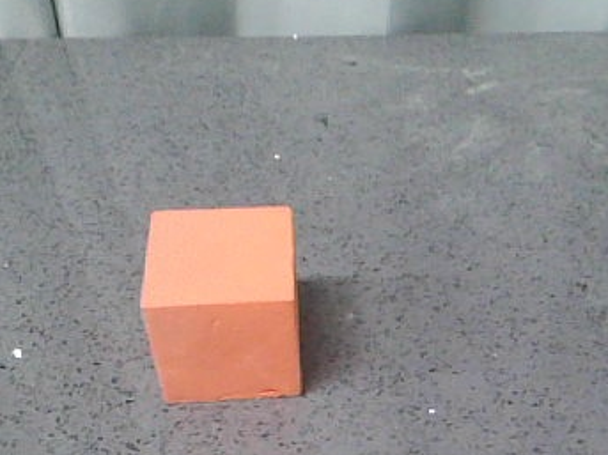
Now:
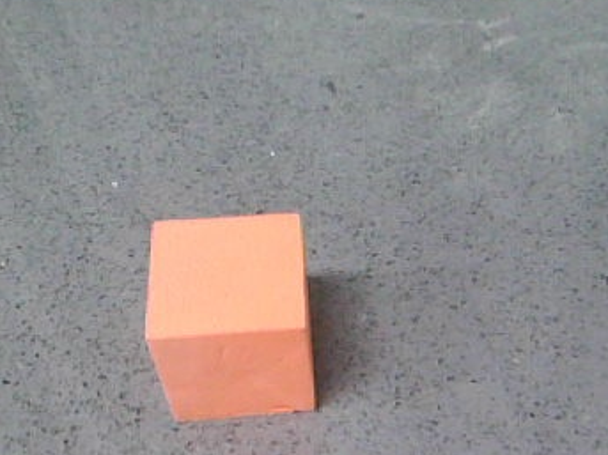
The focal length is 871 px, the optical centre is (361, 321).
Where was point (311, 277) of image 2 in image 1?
[300, 280]
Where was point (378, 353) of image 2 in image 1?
[363, 347]
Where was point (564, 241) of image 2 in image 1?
[542, 254]
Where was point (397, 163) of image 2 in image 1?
[385, 186]
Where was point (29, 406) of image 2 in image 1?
[24, 388]
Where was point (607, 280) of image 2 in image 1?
[582, 288]
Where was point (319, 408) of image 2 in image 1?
[305, 393]
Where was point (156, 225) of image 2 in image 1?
[155, 215]
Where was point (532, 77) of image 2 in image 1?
[513, 116]
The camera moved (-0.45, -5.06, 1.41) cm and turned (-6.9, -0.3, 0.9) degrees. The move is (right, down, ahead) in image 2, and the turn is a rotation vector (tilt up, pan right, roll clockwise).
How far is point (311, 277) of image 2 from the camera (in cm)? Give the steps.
Same point in image 1: (300, 280)
Lens distortion: small
With the camera's turn undone = (300, 280) rotated by (6.9, 0.3, -0.9) degrees = (302, 175)
Shift in y = 175 - 277 = -102 px
Pixels from centre = 175 - 321 = -146 px
Depth = (focal length × move down - pixels from centre × move ahead) / shift = (871 × (-5.06) - (-146) × 1.41) / (-102) = (-4407.26 - (-205.86)) / (-102) = -4201.4 / (-102) = 41.2 cm
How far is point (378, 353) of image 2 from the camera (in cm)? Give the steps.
Same point in image 1: (363, 347)
Lens distortion: small
With the camera's turn undone = (363, 347) rotated by (6.9, 0.3, -0.9) degrees = (367, 242)
Shift in y = 242 - 353 = -111 px
Pixels from centre = 242 - 321 = -79 px
Depth = (focal length × move down - pixels from centre × move ahead) / shift = (871 × (-5.06) - (-79) × 1.41) / (-111) = (-4407.26 - (-111.39)) / (-111) = -4295.87 / (-111) = 38.7 cm
